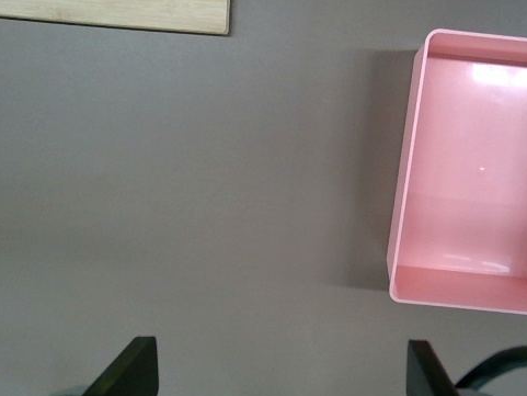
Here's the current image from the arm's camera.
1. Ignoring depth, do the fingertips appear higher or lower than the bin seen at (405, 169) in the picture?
lower
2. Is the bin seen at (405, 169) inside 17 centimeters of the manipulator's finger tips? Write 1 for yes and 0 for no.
0
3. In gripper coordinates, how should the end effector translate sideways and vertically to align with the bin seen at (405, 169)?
right: 12.4 centimeters and up: 4.8 centimeters
